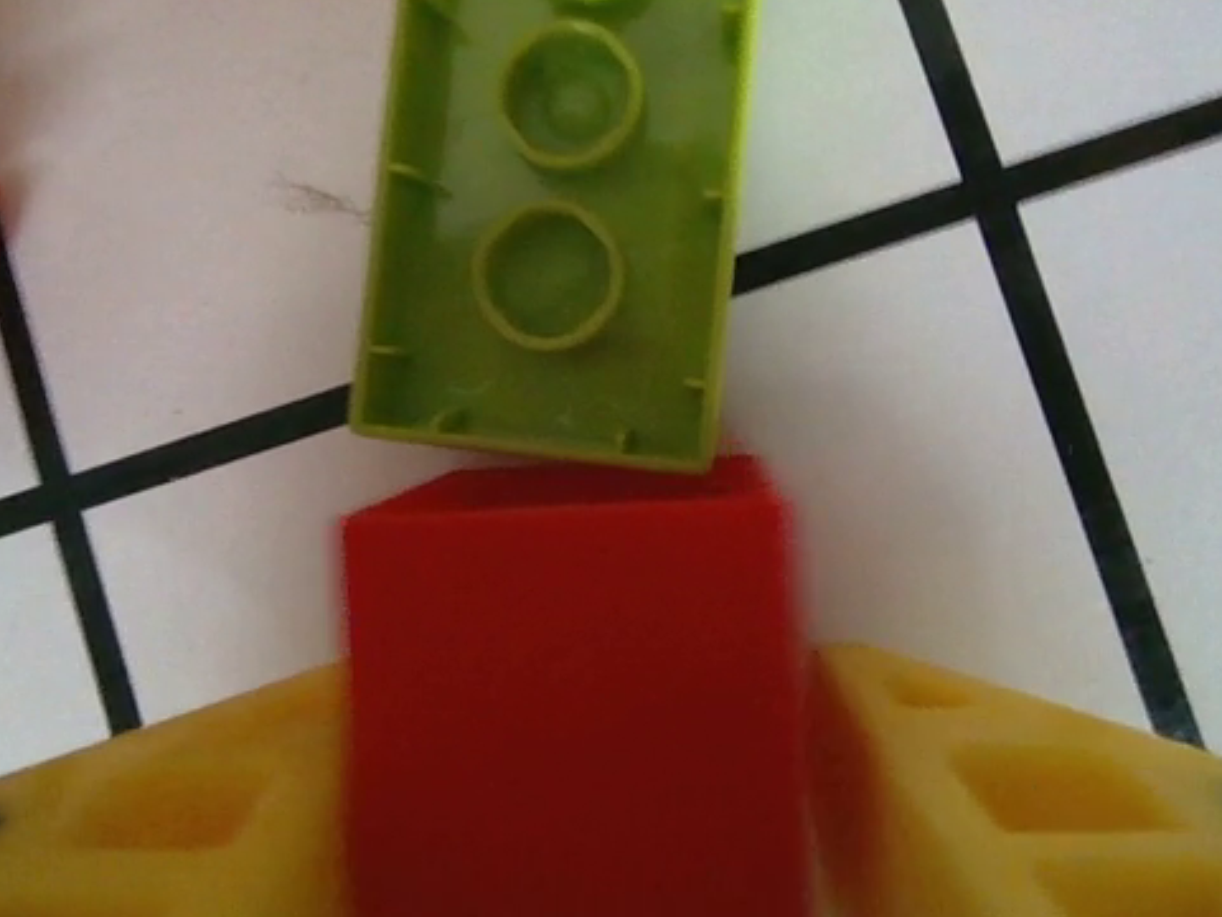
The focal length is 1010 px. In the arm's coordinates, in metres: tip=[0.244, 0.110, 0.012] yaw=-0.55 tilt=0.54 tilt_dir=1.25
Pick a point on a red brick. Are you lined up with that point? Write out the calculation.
Red brick: at (572, 692)
Going straight down, the gripper lands at: (605, 703)
Gap right in the image ≈ 0.001 m
Gap up in the image ≈ 0.009 m
Image right, in the arm's axes = (cos(yaw), sin(yaw)) = (cos(-0.55), sin(-0.55)) = (0.853, -0.523)
Image up, in the arm's axes = (-sin(yaw), cos(yaw)) = (0.523, 0.853)
Move = gap right × image right + gap up × image up = 0.001 × (0.853, -0.523) + 0.009 × (0.523, 0.853) = (0.006, 0.007) m
Goal = tip + move = (0.244, 0.110) + (0.006, 0.007) = (0.250, 0.117) m
Distance to move = √(0.006² + 0.007²) = 0.009 m
Lined up (within 0.02 m)? 0.009 < 0.02, so yes
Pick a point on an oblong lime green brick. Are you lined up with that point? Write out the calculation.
Oblong lime green brick: at (565, 95)
Going straight down, the gripper lands at: (605, 703)
Gap right in the image ≈ -0.003 m
Gap up in the image ≈ 0.057 m
Image right, in the arm's axes = (cos(yaw), sin(yaw)) = (cos(-0.55), sin(-0.55)) = (0.853, -0.523)
Image up, in the arm's axes = (-sin(yaw), cos(yaw)) = (0.523, 0.853)
Move = gap right × image right + gap up × image up = -0.003 × (0.853, -0.523) + 0.057 × (0.523, 0.853) = (0.027, 0.050) m
Goal = tip + move = (0.244, 0.110) + (0.027, 0.050) = (0.271, 0.160) m
Distance to move = √(0.027² + 0.050²) = 0.057 m
Lined up (within 0.02 m)? 0.057 ≥ 0.02, so no
